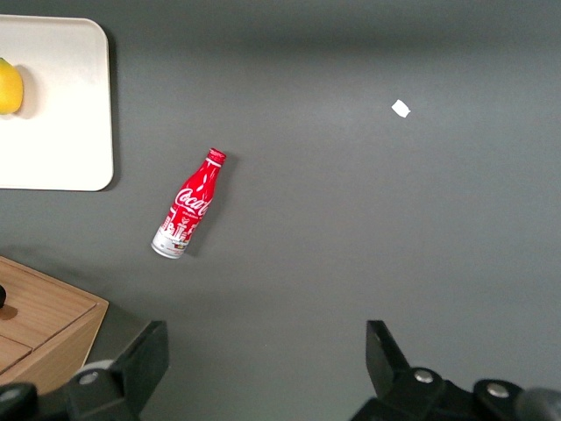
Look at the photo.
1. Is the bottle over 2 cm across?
Yes
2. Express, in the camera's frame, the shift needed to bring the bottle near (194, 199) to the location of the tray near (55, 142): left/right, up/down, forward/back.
23.9 cm left, 9.6 cm up, 3.1 cm forward
